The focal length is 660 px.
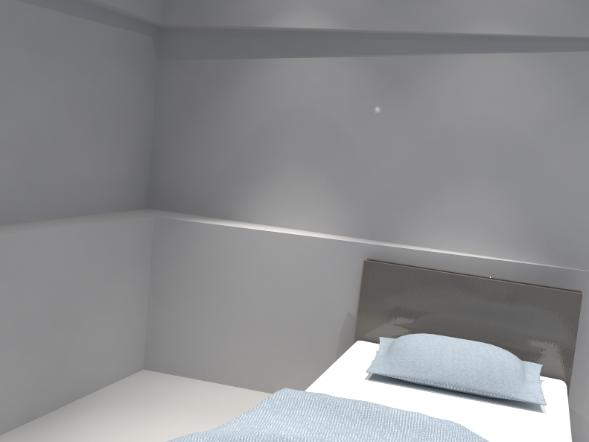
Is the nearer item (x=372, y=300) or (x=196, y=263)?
(x=372, y=300)

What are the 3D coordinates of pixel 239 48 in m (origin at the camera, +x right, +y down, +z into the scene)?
(-0.32, -0.99, 3.77)

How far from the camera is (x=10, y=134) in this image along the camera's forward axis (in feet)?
9.67

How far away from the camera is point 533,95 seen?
3241mm

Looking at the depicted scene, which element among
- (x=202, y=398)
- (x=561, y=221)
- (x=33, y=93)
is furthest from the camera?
(x=202, y=398)

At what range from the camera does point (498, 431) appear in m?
2.40

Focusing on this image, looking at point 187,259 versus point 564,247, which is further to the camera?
point 187,259

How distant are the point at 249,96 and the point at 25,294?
64.4 inches

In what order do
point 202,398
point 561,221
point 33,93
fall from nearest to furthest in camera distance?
point 33,93 < point 561,221 < point 202,398

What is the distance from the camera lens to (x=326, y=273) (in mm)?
3524

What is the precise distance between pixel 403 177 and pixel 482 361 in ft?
3.62

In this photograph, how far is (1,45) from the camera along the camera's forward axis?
2.84 metres

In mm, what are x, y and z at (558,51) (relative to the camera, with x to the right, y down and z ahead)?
(1271, -817, 3185)

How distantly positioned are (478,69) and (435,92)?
24cm

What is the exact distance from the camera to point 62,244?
10.1 ft

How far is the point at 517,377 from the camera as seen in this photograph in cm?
274

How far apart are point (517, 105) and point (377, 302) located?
1.20 m

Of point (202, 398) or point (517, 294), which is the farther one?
point (202, 398)

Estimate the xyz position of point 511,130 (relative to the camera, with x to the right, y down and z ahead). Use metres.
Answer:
(1.08, -0.45, 3.29)

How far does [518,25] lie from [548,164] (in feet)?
2.25

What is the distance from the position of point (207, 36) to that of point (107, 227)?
1284 mm

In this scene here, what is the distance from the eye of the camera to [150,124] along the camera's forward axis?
3989 millimetres

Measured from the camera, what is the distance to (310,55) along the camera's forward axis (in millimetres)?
3622
